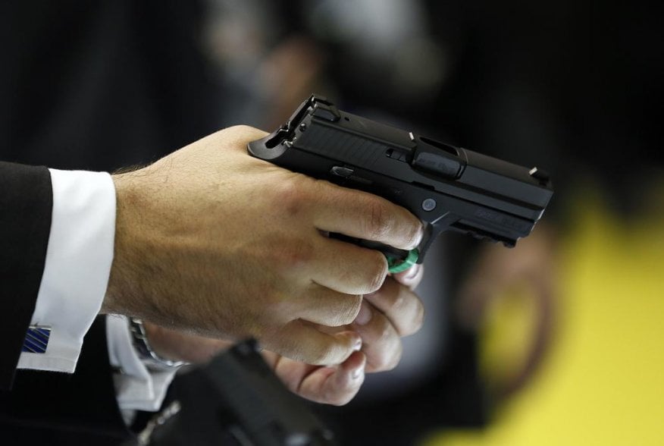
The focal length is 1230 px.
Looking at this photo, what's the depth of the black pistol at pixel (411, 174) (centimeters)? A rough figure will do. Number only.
67
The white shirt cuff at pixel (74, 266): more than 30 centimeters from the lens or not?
yes
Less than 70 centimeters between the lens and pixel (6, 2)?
no
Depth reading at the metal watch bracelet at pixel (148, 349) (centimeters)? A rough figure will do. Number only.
80
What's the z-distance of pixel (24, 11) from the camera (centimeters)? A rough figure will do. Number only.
103
